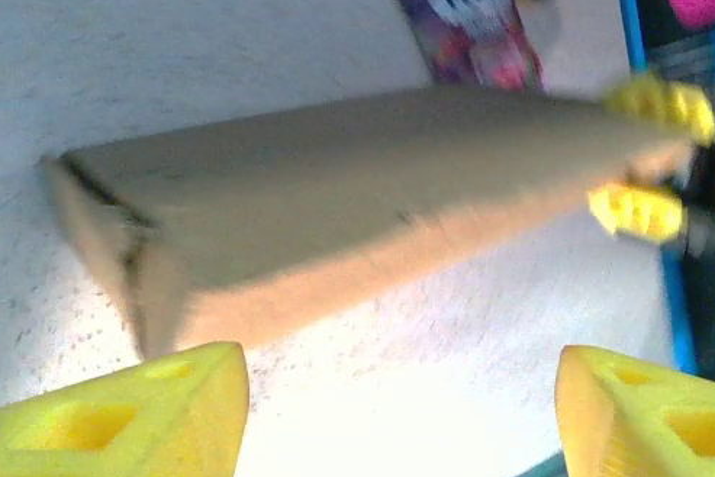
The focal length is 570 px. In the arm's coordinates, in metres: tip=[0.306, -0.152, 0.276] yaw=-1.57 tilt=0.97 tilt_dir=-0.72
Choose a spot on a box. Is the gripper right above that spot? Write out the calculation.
Box: at (366, 199)
Going straight down, the gripper lands at: (175, 334)
Offset right in the image ≈ 0.060 m
Offset up in the image ≈ 0.044 m
Image right, in the arm's axes = (cos(yaw), sin(yaw)) = (cos(-1.57), sin(-1.57)) = (0.001, -1.000)
Image up, in the arm's axes = (-sin(yaw), cos(yaw)) = (1.000, 0.001)
Move = offset right × image right + offset up × image up = 0.060 × (0.001, -1.000) + 0.044 × (1.000, 0.001) = (0.044, -0.060) m
Target = tip + move = (0.306, -0.152) + (0.044, -0.060) = (0.350, -0.212) m
Length of the move = √(0.044² + (-0.060)²) = 0.074 m
Lined up (within 0.02 m)? 0.074 ≥ 0.02, so no
